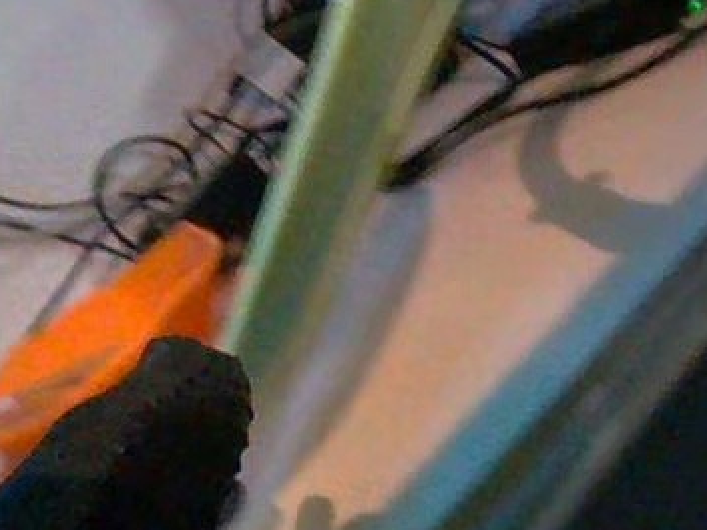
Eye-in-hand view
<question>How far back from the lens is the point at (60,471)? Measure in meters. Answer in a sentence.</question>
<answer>From the viewpoint of this photo, the point at (60,471) is 0.073 meters away.</answer>
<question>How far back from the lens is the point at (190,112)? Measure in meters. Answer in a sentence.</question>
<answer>From the viewpoint of this photo, the point at (190,112) is 0.837 meters away.</answer>
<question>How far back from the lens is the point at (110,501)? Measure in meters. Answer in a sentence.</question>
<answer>From the viewpoint of this photo, the point at (110,501) is 0.070 meters away.</answer>
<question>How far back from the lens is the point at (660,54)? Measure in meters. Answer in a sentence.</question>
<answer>From the viewpoint of this photo, the point at (660,54) is 0.445 meters away.</answer>
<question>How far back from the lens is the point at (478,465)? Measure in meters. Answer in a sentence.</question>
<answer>From the viewpoint of this photo, the point at (478,465) is 0.274 meters away.</answer>
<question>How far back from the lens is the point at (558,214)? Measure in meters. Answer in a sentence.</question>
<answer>From the viewpoint of this photo, the point at (558,214) is 0.385 meters away.</answer>
